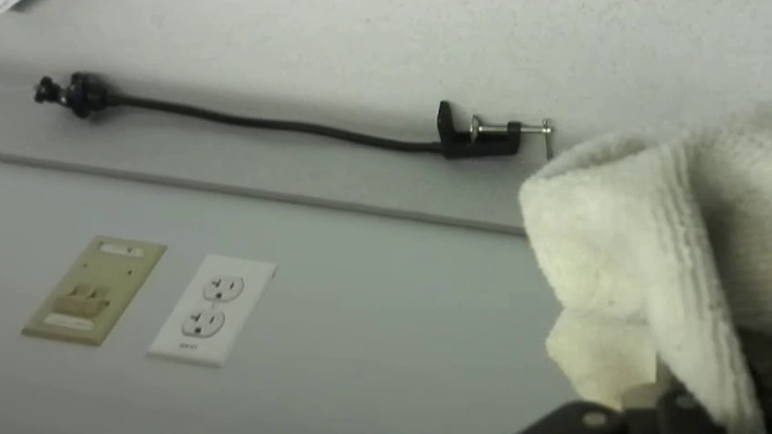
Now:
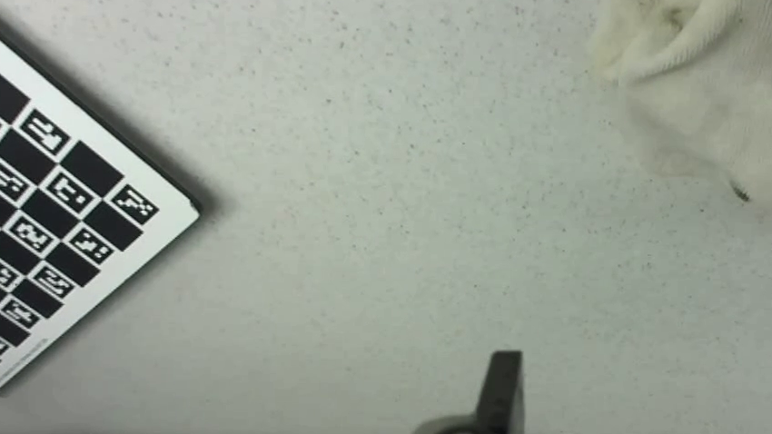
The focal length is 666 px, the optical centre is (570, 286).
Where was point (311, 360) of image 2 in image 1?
[335, 5]
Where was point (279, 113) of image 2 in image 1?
out of view
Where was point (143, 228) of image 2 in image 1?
out of view
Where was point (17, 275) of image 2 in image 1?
out of view
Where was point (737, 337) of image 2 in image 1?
[705, 29]
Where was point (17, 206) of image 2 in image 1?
out of view
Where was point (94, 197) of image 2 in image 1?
out of view
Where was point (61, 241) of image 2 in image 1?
out of view
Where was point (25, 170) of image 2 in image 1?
out of view
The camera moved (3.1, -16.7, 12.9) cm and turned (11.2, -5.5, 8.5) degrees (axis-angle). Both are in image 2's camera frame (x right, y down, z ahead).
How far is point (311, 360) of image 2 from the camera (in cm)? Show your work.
Same point in image 1: (335, 5)
Lens distortion: small
With the camera's turn undone = (335, 5) rotated by (-11.2, 5.5, -8.5) degrees = (389, 183)
Shift in y = 183 - 360 = -177 px
Pixels from centre = 183 - 286 = -103 px
Depth = (focal length * move down - pixels from centre * move ahead) / shift = (666 * (-16.7) - (-103) * 12.9) / (-177) = (-11122.2 - (-1328.7)) / (-177) = -9793.5 / (-177) = 55.3 cm
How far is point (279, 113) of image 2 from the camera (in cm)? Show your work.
Same point in image 1: out of view, so can't triangulate
Depth: about 40.1 cm
